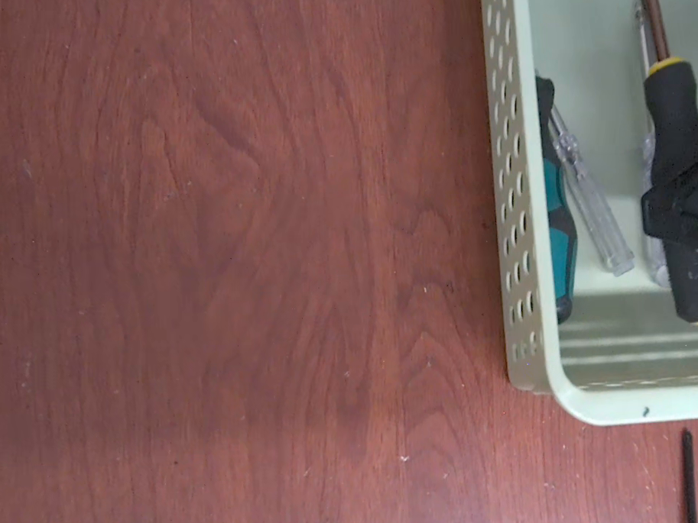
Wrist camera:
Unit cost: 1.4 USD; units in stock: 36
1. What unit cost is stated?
The stated unit cost is 1.4 USD.
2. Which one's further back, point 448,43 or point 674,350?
Probably point 448,43.
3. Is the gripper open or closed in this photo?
The gripper is not visible.
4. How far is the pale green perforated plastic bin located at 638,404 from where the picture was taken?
Maybe 5.8 in.
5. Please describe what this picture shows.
The picture shows a reddish-brown wood-grain surface with part of a pale perforated basket at the right, holding several screwdriver-like hand tools.
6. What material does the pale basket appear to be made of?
The basket appears to be made of plastic.
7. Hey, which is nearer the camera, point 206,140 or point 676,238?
Should be point 676,238.
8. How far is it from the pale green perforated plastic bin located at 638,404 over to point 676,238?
~2.9 in
